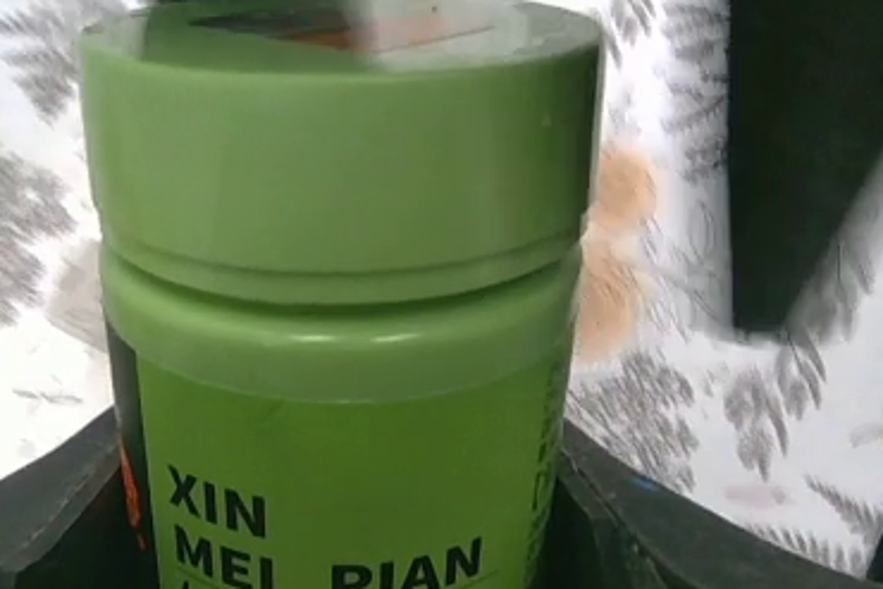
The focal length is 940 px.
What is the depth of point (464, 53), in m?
0.073
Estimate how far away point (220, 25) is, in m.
0.088
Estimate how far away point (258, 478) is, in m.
0.082
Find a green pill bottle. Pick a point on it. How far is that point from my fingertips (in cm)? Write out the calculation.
Where the fingertips would meet: pixel (342, 405), depth ≈ 14.9 cm
Green pill bottle: pixel (340, 177), depth ≈ 7.0 cm
Forward = object depth - fingertip depth = 7.0 - 14.9 = -7.9 cm
Right of the fingertips ≈ 0.1 cm
Down from the fingertips ≈ -2.7 cm
Distance = sqrt(forward^2 + right^2 + down^2) = sqrt((-7.9)^2 + 0.1^2 + (-2.7)^2) = 8.3 cm
